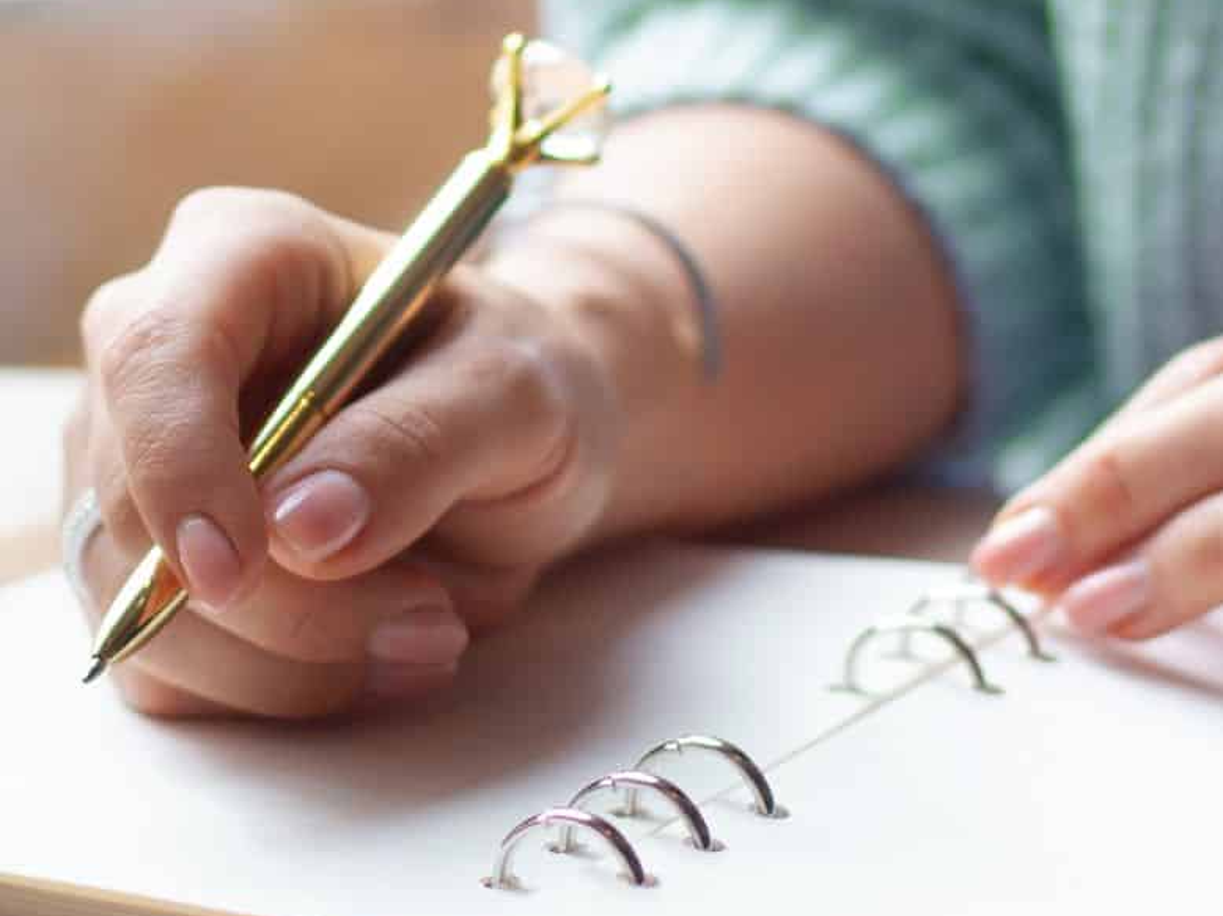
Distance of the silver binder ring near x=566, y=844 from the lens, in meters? Looks like 0.538 m.
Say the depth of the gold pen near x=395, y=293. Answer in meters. Roughly 0.588 m from the viewpoint.
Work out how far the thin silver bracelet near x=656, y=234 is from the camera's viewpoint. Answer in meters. It's 0.731 m away.
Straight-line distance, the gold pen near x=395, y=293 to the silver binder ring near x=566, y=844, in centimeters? Best guess: 9.6 cm.
